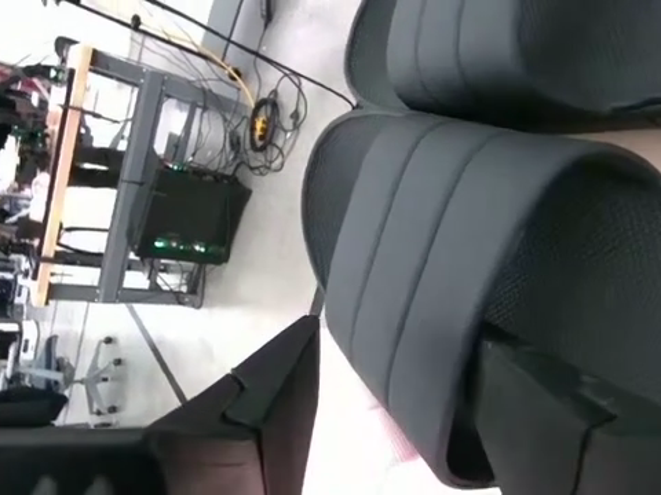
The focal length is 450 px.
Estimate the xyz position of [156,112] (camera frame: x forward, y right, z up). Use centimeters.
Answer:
(224.6, -86.5, 67.6)

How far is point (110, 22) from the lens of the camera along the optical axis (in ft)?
7.91

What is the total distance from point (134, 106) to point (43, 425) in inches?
96.57

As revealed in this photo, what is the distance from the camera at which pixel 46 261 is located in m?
2.11

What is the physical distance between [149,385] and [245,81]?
6.992 feet

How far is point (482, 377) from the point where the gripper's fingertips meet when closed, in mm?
28

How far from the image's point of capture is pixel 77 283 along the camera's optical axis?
7.528 ft

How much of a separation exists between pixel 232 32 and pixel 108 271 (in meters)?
1.48

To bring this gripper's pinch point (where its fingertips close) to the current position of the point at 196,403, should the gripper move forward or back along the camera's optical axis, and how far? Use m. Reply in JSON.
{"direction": "back", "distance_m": 0.046}

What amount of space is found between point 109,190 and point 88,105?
1.635ft

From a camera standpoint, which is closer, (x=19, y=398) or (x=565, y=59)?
(x=565, y=59)

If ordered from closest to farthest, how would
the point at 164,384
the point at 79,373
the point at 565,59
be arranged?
the point at 565,59 < the point at 164,384 < the point at 79,373

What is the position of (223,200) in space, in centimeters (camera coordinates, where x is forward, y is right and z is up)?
(230.0, -54.2, 24.2)

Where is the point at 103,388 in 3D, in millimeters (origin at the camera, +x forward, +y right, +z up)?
(3816, -1923, -1202)

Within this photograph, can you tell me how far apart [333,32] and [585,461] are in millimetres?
2149

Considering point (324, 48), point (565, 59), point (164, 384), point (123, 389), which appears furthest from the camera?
point (123, 389)

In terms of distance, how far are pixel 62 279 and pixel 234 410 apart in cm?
283.1

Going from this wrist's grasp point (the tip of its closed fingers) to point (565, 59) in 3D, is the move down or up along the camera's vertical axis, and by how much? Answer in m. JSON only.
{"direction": "up", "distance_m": 0.067}

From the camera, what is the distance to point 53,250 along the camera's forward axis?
2.10 m

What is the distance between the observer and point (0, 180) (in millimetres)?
2176

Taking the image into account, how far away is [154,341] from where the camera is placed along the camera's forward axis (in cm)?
315.8

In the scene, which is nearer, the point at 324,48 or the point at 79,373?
the point at 324,48

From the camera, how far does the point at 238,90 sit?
250.1 centimetres

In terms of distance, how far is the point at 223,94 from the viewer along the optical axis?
8.067ft

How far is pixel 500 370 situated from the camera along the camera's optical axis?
3.12 inches

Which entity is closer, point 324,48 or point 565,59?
point 565,59

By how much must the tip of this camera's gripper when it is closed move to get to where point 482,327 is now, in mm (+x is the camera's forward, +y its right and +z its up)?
(-15, 19, 3)
